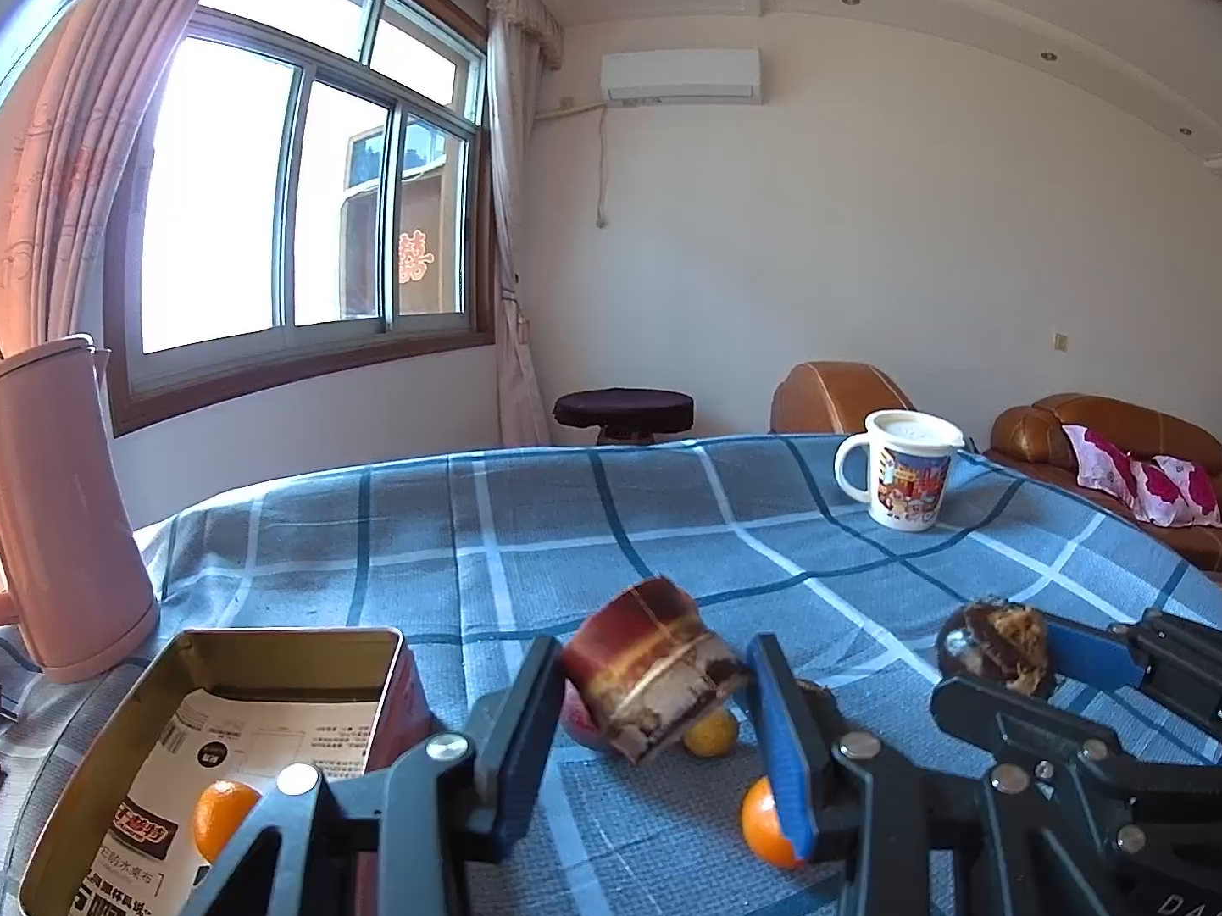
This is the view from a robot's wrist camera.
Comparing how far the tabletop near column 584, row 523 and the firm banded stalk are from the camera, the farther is the tabletop.
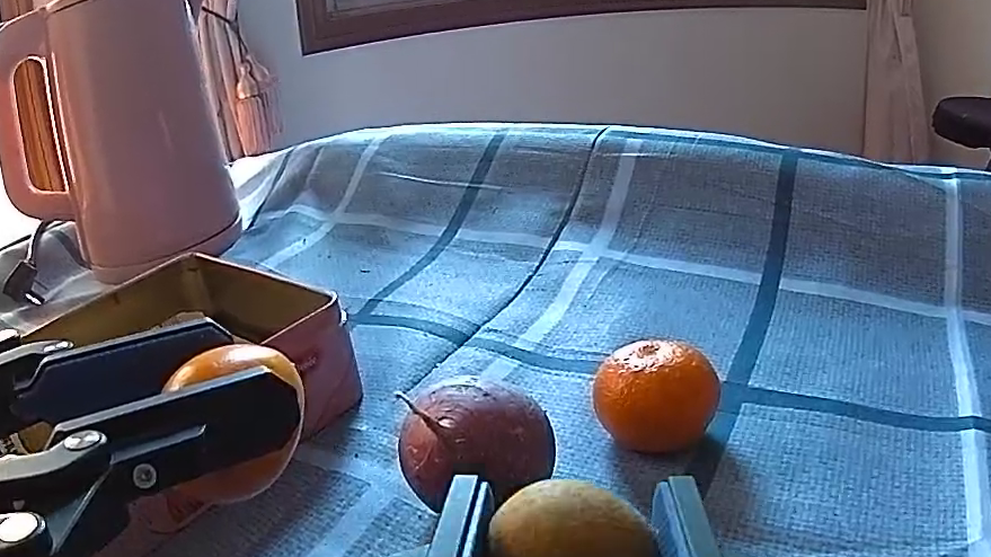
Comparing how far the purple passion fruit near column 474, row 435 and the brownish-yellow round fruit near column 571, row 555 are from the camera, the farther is the purple passion fruit.
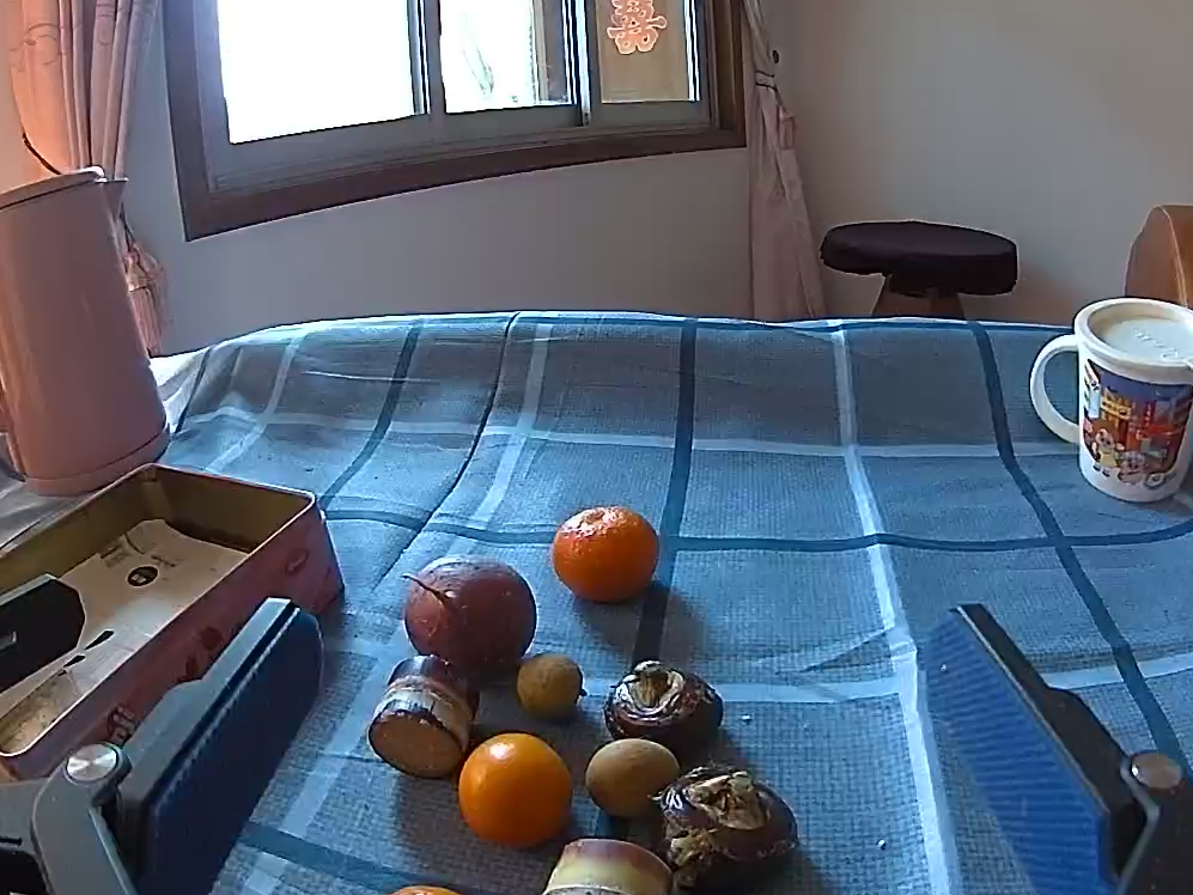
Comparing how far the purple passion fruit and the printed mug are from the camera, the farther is the printed mug.
